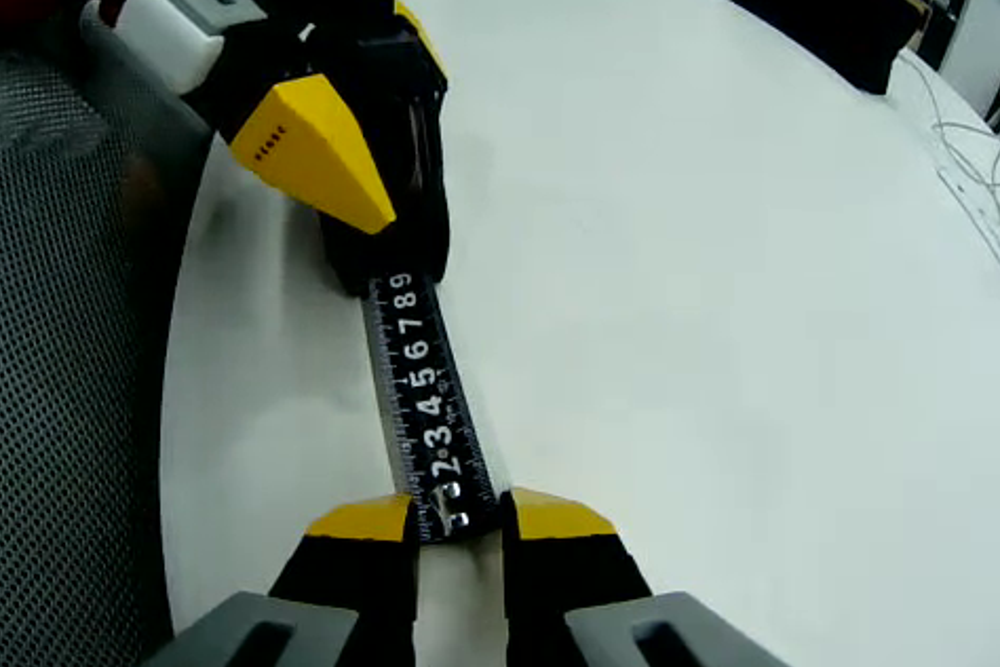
width of the black tape measure?

Roughly 0.024 metres.

Depth reading at the black tape measure?

About 0.133 metres.

